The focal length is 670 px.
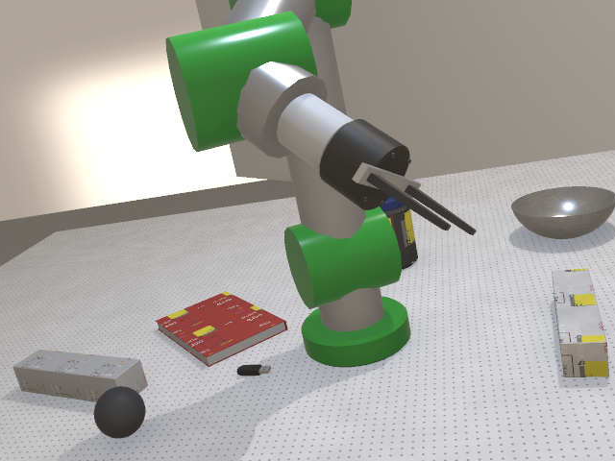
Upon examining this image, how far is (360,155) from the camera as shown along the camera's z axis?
1.684ft

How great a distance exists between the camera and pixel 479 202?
51.69 inches

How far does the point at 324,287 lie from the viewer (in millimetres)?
774

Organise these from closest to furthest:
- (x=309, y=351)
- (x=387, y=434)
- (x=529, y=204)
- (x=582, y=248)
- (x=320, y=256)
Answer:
1. (x=387, y=434)
2. (x=320, y=256)
3. (x=309, y=351)
4. (x=582, y=248)
5. (x=529, y=204)

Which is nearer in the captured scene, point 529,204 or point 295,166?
point 295,166

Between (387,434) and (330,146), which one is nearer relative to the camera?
(330,146)

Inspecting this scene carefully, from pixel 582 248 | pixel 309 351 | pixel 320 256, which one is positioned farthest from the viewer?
pixel 582 248

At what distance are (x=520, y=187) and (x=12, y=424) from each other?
3.306 ft

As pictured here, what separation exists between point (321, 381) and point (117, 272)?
69.5cm

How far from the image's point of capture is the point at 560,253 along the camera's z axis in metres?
1.00

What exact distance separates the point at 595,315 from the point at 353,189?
1.192 ft

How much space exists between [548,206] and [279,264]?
47.0 centimetres

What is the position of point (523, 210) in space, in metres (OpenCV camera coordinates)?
(0.357, -0.033, 1.118)

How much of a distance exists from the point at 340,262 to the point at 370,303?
75mm

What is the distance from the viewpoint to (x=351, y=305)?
80.3 cm

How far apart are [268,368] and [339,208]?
0.22m

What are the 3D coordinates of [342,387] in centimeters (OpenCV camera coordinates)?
(4.0, 17.9, 76.1)

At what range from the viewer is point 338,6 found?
721mm

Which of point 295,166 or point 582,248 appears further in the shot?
point 582,248

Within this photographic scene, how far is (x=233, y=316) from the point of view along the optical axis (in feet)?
3.20

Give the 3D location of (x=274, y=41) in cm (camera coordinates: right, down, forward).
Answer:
(-2.8, -16.0, 56.6)

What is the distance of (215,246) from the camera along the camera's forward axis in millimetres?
1379

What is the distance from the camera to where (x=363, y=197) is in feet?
1.70
